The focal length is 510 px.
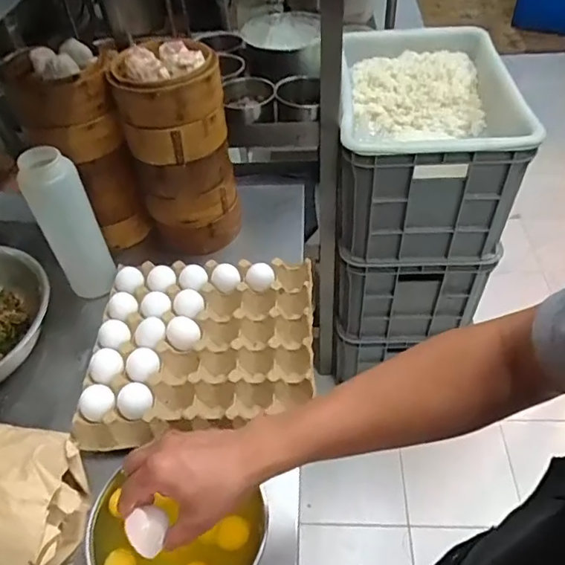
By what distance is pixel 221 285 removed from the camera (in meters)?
0.747

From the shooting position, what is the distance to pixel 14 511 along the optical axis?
47.9cm

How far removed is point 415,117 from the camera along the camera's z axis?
3.833ft

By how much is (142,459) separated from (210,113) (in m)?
0.464

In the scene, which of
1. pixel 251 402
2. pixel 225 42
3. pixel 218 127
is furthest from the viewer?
pixel 225 42

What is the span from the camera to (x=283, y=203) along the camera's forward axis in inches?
37.03

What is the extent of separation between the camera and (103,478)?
0.608 m

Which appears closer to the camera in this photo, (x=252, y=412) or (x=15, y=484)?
(x=15, y=484)

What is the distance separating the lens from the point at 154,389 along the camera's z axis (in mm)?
632

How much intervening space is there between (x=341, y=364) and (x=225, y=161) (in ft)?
2.988

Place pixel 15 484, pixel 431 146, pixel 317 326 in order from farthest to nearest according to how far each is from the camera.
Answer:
1. pixel 317 326
2. pixel 431 146
3. pixel 15 484

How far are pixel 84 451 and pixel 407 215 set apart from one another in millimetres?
733

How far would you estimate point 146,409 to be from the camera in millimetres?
610

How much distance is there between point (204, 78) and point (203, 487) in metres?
0.487

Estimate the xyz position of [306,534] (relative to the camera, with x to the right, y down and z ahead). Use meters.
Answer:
(0.061, 0.636, 1.284)

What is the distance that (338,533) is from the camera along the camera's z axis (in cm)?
128.9

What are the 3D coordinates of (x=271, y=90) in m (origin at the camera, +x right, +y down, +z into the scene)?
(-0.022, -0.395, 1.046)

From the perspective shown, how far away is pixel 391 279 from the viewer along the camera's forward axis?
1157mm

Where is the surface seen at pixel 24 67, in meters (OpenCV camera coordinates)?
(-0.353, -0.294, 0.697)

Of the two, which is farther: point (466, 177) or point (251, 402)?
point (466, 177)

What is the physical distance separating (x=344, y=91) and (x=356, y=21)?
1.217m

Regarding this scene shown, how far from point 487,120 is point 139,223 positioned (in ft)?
2.669
